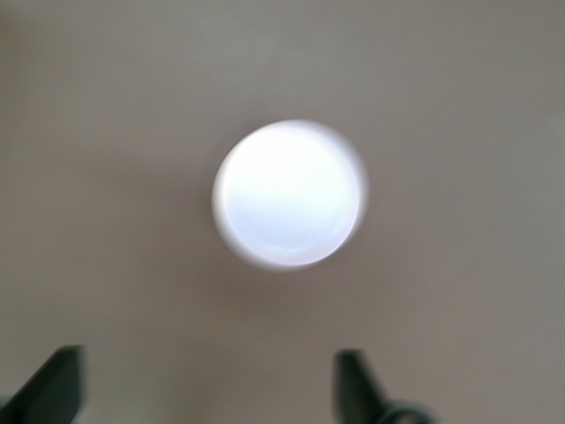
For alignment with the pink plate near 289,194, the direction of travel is right.
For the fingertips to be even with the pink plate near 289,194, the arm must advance 0.401 m.
